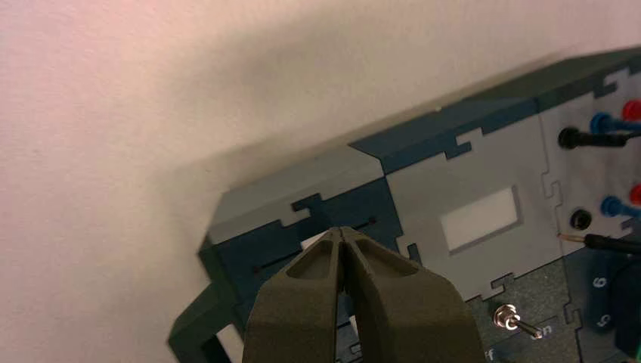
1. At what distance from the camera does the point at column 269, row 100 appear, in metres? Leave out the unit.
0.243
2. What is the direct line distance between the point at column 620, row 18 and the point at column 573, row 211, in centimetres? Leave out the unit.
19.8
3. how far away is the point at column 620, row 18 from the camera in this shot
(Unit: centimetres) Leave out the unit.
27.8
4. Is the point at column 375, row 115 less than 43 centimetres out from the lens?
yes
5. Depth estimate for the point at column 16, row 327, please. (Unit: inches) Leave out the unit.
9.7
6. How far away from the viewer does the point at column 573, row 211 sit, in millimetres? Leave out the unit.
207
